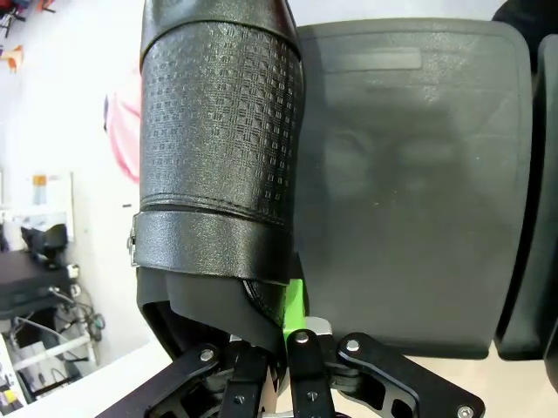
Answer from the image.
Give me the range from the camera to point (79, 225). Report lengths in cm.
197.7
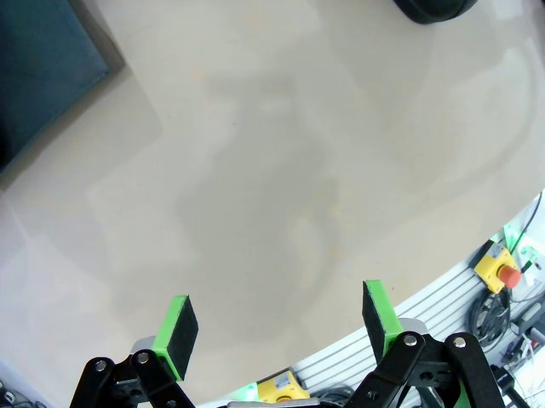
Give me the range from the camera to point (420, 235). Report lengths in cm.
34.3
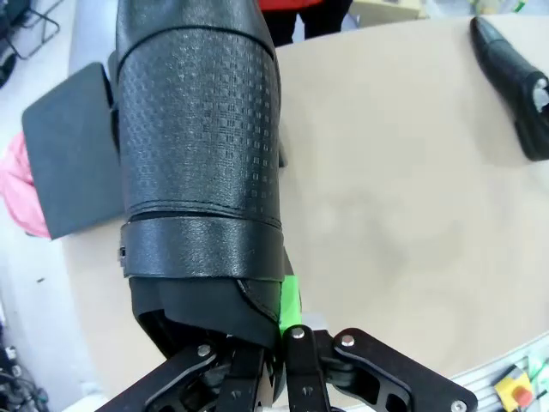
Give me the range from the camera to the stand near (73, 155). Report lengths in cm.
42.5
